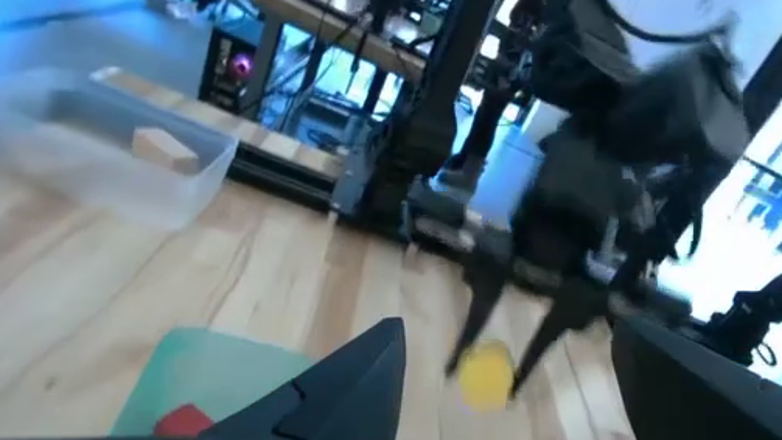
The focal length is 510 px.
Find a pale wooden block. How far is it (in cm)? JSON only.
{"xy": [157, 146], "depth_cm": 50.1}
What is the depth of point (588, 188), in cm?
27.9
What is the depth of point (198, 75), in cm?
290.9
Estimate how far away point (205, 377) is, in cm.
32.5
